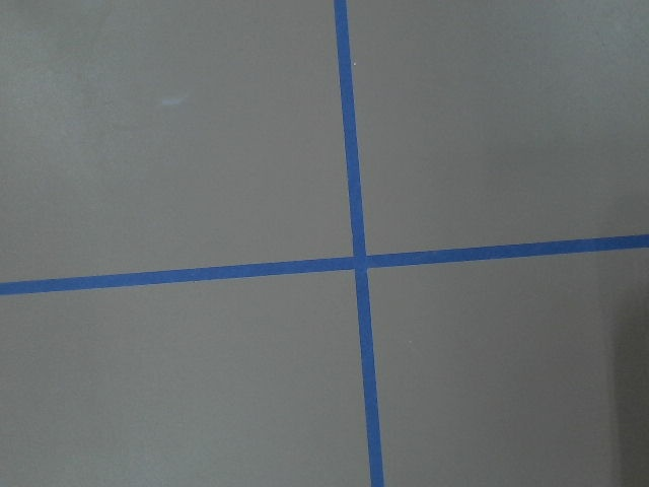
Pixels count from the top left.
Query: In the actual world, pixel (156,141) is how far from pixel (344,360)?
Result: I'd say 23.4 centimeters.
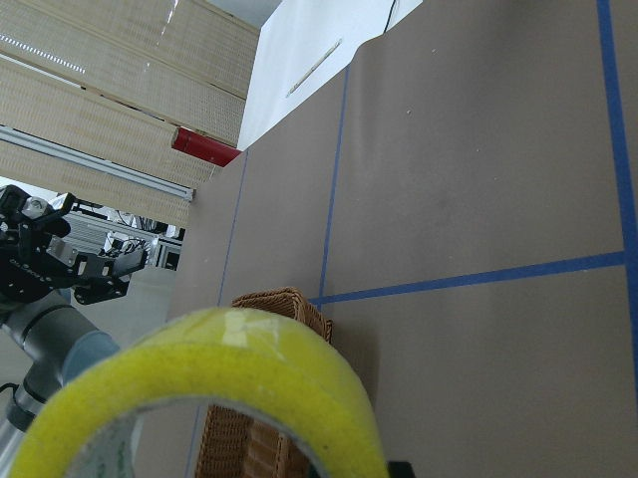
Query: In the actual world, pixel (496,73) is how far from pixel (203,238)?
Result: I'd say 89.6 centimeters.
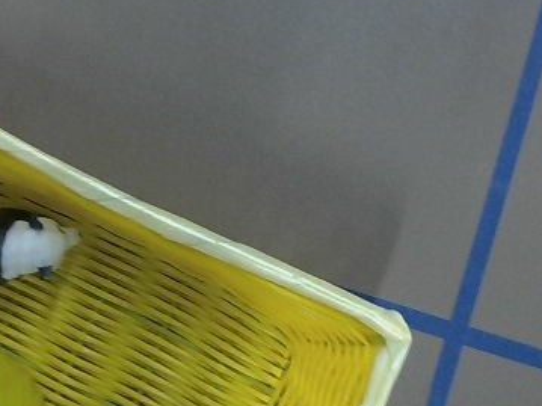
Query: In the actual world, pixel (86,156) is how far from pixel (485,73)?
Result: I'd say 21.3 centimeters.
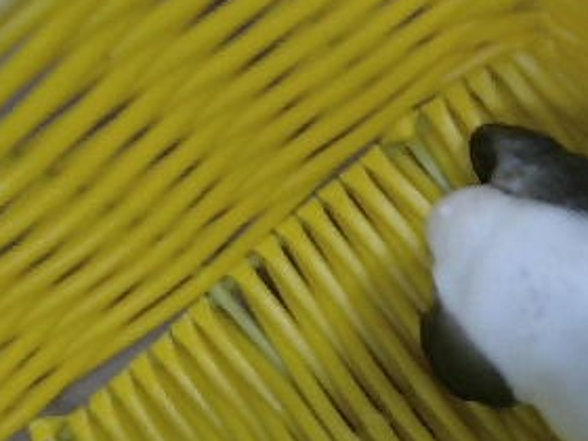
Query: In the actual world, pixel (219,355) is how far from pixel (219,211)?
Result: I'd say 2.8 centimeters.
